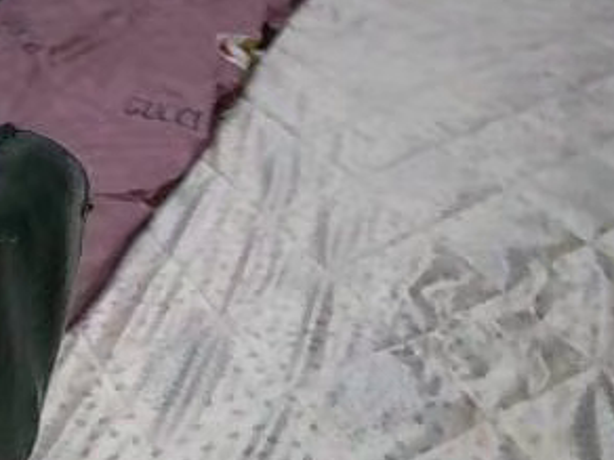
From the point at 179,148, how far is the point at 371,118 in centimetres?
20.0

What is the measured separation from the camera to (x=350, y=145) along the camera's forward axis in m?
0.854

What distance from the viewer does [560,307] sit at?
658 millimetres

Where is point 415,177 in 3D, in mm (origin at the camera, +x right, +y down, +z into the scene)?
(102, -50, 803)

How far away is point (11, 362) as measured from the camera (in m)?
0.081

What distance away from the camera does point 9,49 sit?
1.052m

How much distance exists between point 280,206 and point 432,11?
42.4cm

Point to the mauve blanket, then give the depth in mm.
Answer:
[80, 59], 1010 mm

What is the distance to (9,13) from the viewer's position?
1.125 meters

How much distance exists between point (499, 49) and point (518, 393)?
0.503 meters

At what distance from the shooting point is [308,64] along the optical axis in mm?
995

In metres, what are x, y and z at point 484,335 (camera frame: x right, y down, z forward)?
(0.131, 0.076, 0.644)

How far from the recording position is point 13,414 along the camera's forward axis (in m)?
0.083

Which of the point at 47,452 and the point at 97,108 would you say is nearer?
the point at 47,452

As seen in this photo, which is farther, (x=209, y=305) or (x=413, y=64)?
(x=413, y=64)

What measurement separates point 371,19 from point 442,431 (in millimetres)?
631

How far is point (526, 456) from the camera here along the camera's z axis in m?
0.561

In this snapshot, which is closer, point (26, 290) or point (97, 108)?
point (26, 290)
